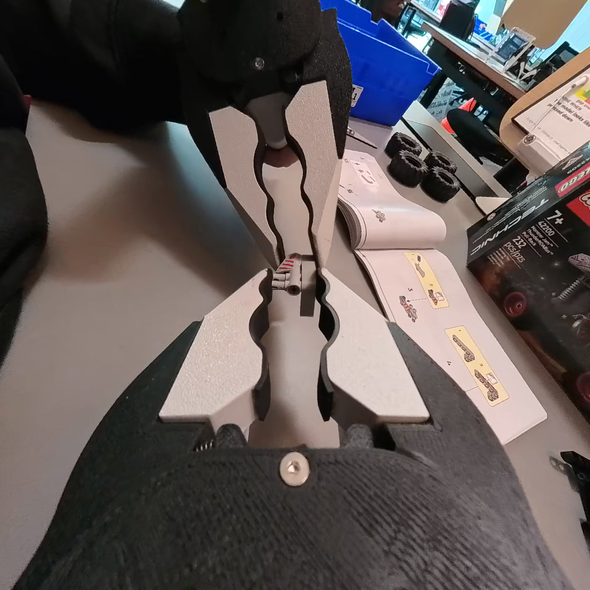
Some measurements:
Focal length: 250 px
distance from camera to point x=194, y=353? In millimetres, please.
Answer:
79 millimetres
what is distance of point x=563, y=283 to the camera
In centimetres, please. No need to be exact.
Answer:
25 centimetres
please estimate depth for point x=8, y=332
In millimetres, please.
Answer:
127 millimetres
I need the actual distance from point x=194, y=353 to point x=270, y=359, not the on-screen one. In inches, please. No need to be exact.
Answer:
4 inches
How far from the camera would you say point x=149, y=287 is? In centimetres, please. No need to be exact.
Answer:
17 centimetres
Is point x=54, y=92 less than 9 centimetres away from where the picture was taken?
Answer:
no
